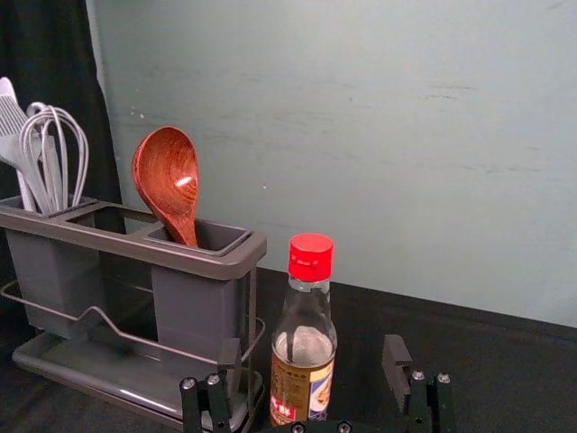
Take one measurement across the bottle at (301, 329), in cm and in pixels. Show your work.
Physical span ≈ 4.0 cm
Edge pixels: (276, 329), (335, 331)
Span in pixels = √((335 − 276)² + (331 − 329)²) = 59 px
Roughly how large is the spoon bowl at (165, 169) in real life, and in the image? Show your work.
Physical span ≈ 7.0 cm
Edge pixels: (164, 127), (164, 225)
Span in pixels = 225 − 127 = 98 px
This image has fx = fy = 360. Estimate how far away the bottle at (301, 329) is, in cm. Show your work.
Distance from the camera = focal length × physical span ÷ span in pixels = 360 × 4.0 ÷ 59 = 24.4 cm
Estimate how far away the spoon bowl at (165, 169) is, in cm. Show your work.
Distance from the camera = focal length × physical span ÷ span in pixels = 360 × 7.0 ÷ 98 = 25.7 cm
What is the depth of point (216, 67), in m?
0.773
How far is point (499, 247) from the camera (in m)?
0.731
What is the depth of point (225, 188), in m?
0.864
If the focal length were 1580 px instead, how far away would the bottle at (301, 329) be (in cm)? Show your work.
Distance from the camera = focal length × physical span ÷ span in pixels = 1580 × 4.0 ÷ 59 = 107.1 cm
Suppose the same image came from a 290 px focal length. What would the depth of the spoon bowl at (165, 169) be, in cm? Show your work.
Distance from the camera = focal length × physical span ÷ span in pixels = 290 × 7.0 ÷ 98 = 20.7 cm
